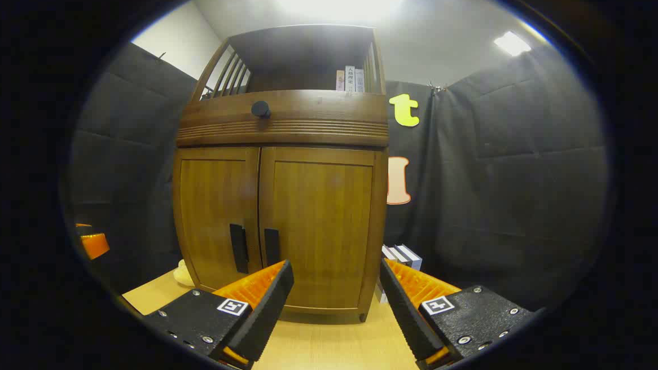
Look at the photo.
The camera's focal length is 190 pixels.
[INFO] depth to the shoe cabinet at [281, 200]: 37.3cm.
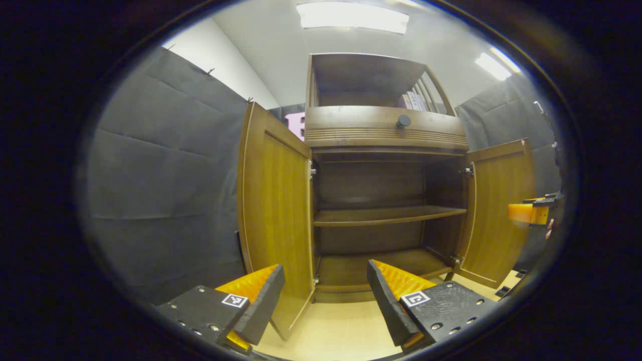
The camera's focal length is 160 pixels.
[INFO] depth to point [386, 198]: 20.3cm.
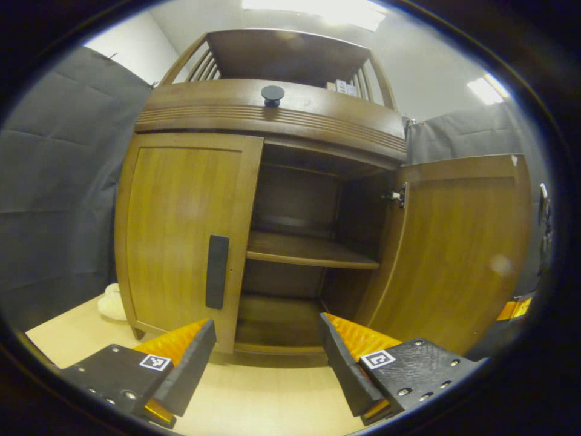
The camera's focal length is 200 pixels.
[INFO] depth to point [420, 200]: 27.2cm.
